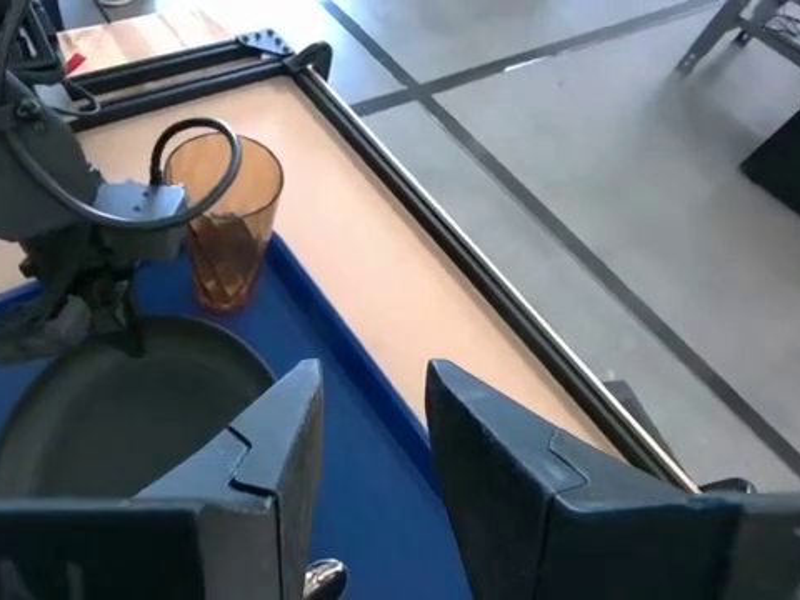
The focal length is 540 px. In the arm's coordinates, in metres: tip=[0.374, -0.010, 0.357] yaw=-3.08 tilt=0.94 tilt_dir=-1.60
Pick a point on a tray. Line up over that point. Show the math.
Tray: at (380, 527)
Where the gripper would land: (292, 575)
Gap right in the image ~ 0.072 m
Gap up in the image ~ 0.038 m
Image right, in the arm's axes = (cos(yaw), sin(yaw)) = (cos(-3.08), sin(-3.08)) = (-0.998, -0.062)
Image up, in the arm's axes = (-sin(yaw), cos(yaw)) = (0.062, -0.998)
Move = gap right * image right + gap up * image up = 0.072 * (-0.998, -0.062) + 0.038 * (0.062, -0.998) = (-0.069, -0.042) m
New position = tip + move = (0.374, -0.010) + (-0.069, -0.042) = (0.305, -0.052) m
Distance to move = sqrt((-0.069)**2 + (-0.042)**2) = 0.081 m
Lined up before moving (within 0.02 m)? 0.081 >= 0.02, so no
